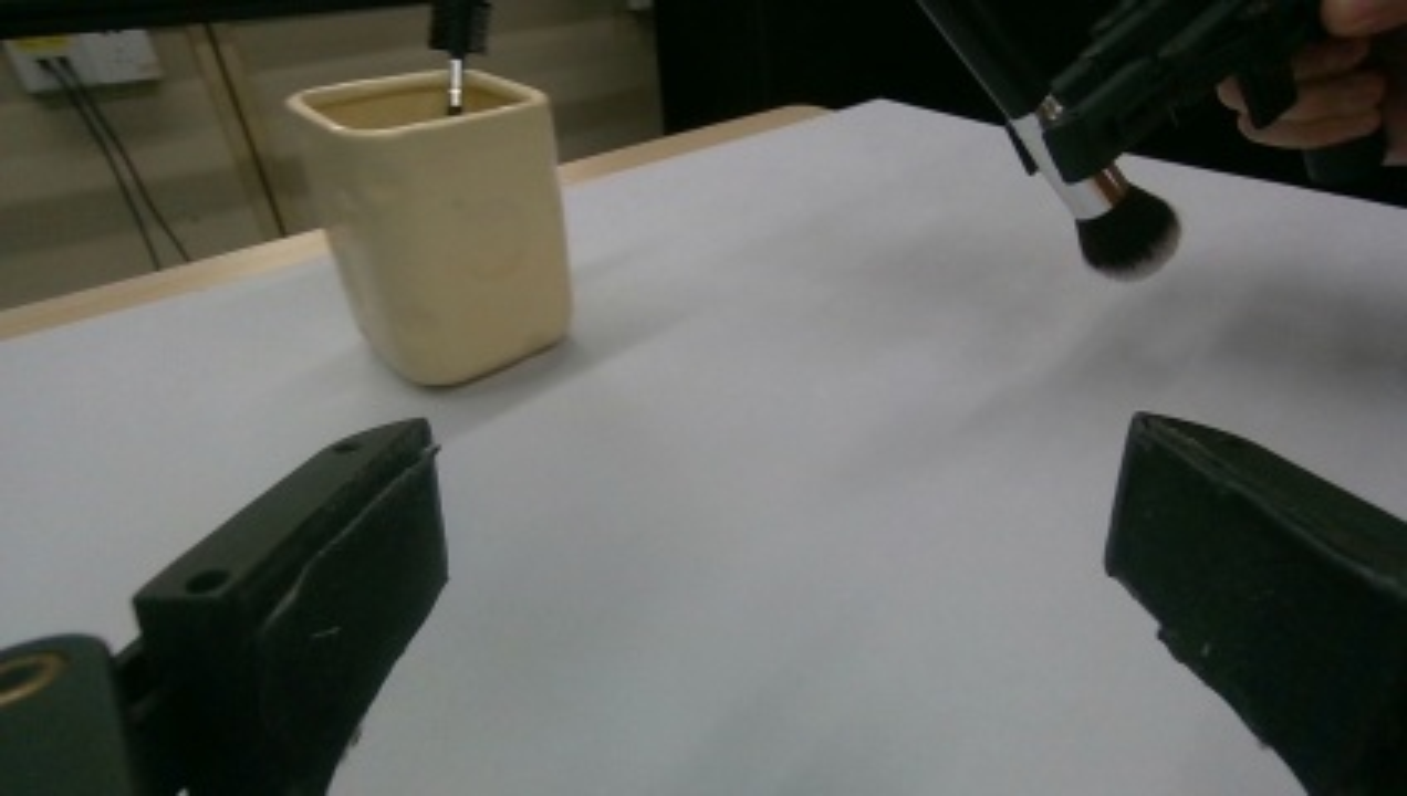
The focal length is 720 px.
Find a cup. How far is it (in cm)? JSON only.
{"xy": [433, 184], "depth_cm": 25.4}
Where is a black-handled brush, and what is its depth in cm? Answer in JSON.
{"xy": [1126, 220], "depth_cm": 25.5}
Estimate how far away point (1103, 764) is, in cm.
17.7
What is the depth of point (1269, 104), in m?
0.239
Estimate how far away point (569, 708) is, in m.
0.189
